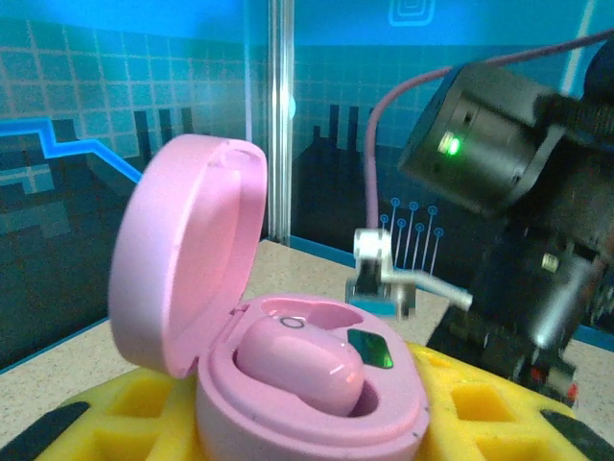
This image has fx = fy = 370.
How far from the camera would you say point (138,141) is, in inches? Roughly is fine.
22 inches.
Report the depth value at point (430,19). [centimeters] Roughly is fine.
59 centimeters.
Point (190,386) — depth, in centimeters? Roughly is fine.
6 centimeters.
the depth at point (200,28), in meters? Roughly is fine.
0.61 meters.
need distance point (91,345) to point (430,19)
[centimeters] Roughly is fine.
71 centimeters.
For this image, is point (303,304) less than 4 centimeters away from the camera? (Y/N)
N.
